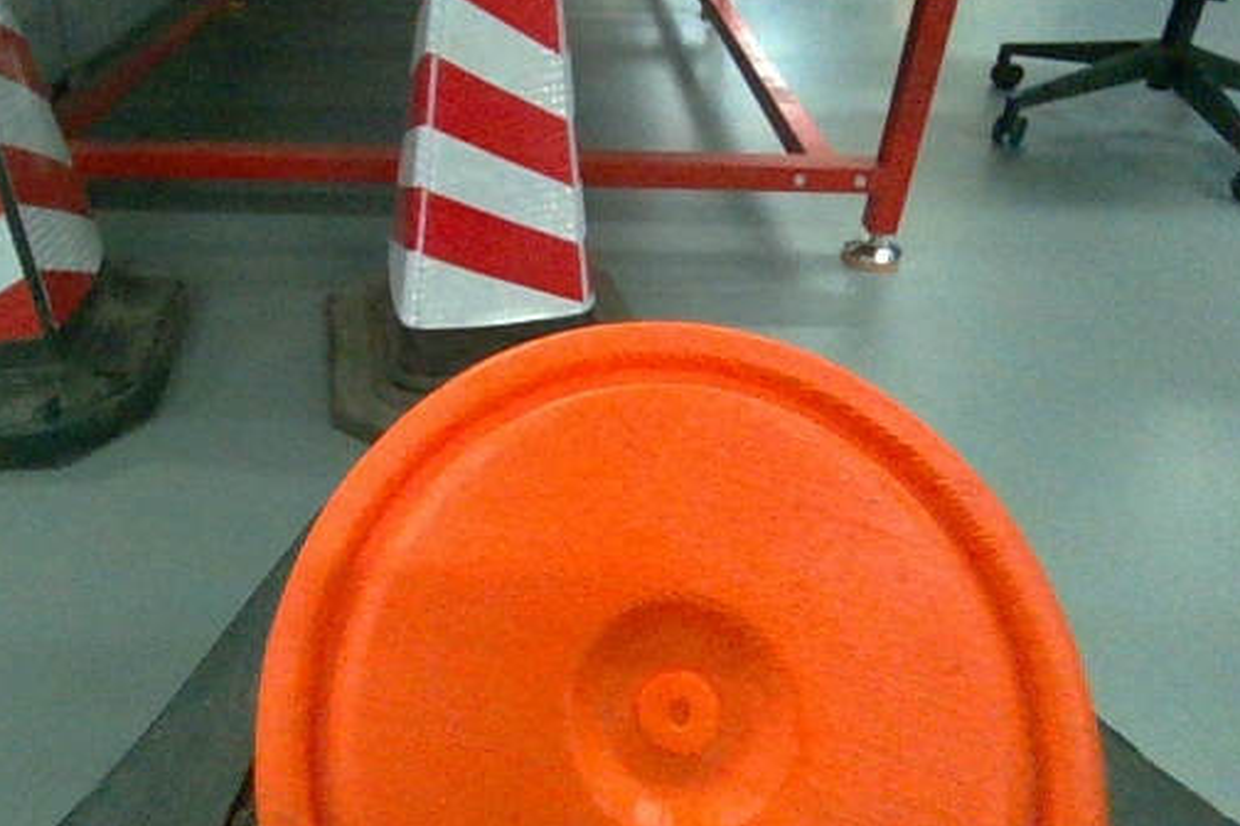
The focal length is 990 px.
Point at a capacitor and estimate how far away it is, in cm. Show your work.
Pixel: (682, 620)
Endpoints: (279, 605), (1059, 605)
Apparent size = 1059 - 279 = 780 px
Real size ≈ 5.0 cm
Depth = focal length × real size / apparent size = 990 × 5.0 / 780 = 6.3 cm
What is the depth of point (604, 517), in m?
0.063
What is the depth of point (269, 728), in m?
0.062
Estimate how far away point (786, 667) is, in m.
0.062
